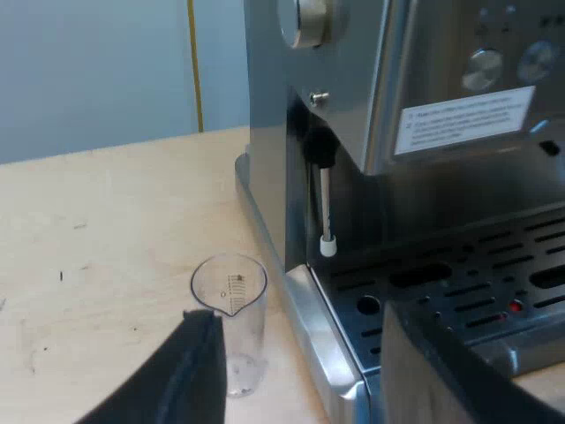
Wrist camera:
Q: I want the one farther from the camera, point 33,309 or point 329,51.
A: Point 33,309 is further.
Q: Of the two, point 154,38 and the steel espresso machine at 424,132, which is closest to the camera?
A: The steel espresso machine at 424,132 is the nearer one.
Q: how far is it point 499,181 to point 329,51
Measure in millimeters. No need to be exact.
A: Best guess: 252 mm.
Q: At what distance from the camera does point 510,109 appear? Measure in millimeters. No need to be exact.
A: 261 mm or so.
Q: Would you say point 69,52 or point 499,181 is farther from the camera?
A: It's point 69,52.
